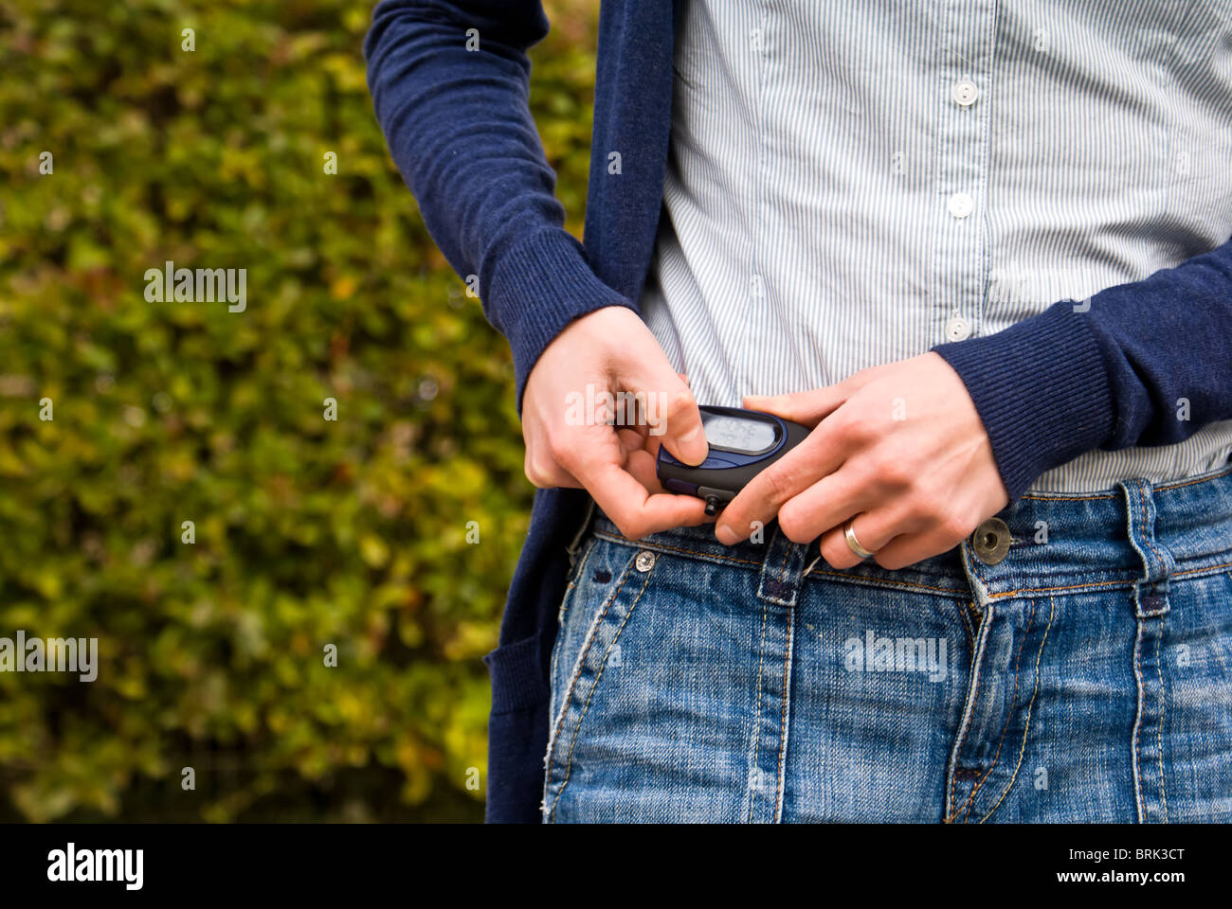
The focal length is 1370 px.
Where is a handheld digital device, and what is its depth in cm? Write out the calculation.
Location: (730, 454)
Edges: (664, 488), (797, 422)
Apparent size = sqrt((797 - 664)^2 + (488 - 422)^2) = 148 px
Physical size ≈ 6.6 cm
Distance = focal length * physical size / apparent size = 1370 * 6.6 / 148 = 61.1 cm
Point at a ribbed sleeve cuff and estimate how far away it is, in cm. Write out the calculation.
Location: (1036, 392)
Edges: (1029, 320), (1043, 471)
Apparent size = sqrt((1043 - 1029)^2 + (471 - 320)^2) = 152 px
Physical size ≈ 6.4 cm
Distance = focal length * physical size / apparent size = 1370 * 6.4 / 152 = 57.7 cm
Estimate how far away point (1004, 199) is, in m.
0.614
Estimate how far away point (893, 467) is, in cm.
56.9
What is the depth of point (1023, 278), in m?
0.614
